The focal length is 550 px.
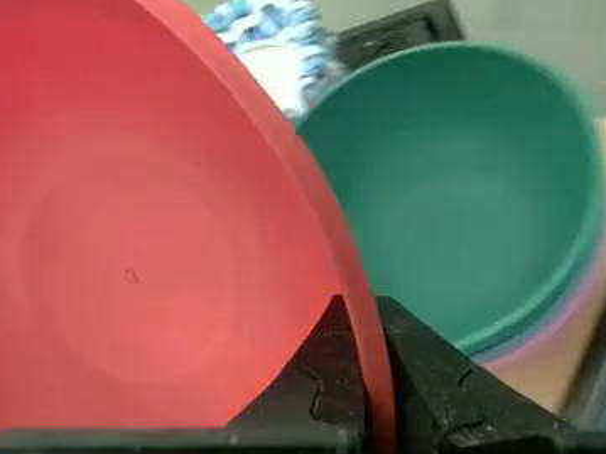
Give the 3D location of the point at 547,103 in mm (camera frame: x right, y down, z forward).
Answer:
(102, -52, 226)

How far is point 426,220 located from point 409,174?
0.087 ft

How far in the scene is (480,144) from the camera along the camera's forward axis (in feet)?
0.85

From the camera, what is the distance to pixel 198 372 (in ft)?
0.44

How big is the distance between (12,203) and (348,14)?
214.2 centimetres

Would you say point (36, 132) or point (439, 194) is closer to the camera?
point (36, 132)

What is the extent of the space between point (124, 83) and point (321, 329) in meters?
0.07

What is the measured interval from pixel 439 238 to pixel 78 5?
7.77 inches

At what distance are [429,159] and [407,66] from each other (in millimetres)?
47

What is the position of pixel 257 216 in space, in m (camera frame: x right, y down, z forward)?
(-0.009, -0.002, 0.114)

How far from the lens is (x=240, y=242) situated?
4.74 inches

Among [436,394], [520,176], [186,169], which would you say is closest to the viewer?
[436,394]

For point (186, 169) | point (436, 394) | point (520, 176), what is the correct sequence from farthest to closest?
point (520, 176)
point (186, 169)
point (436, 394)

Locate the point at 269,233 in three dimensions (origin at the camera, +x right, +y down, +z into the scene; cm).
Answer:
(-0.7, 0.1, 11.3)

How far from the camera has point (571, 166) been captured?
8.66 inches

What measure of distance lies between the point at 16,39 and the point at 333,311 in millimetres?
85

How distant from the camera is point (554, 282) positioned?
0.666 feet

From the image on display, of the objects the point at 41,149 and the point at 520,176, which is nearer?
the point at 41,149

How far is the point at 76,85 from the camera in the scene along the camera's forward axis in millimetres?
116

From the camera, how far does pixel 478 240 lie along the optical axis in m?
0.25

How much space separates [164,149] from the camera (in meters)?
0.12

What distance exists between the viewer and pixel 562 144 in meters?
0.22
